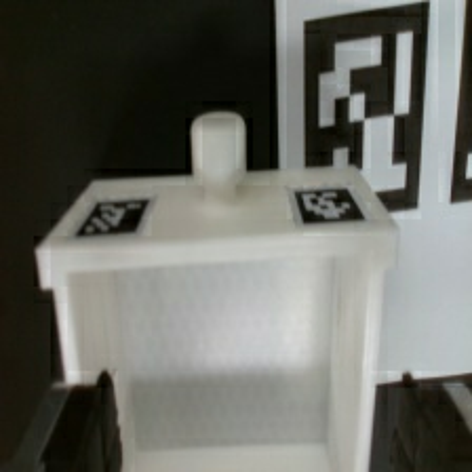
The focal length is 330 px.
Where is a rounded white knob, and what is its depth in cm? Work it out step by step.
Pixel: (218, 140)
Endpoints: (192, 156), (245, 156)
Size in the image = 245 − 192 = 53 px
Real size ≈ 1.8 cm
Depth = focal length × real size / size in the image = 330 × 1.8 / 53 = 11.2 cm
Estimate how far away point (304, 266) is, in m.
0.149
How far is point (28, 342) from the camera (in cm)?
16.1
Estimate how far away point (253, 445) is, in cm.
16.7
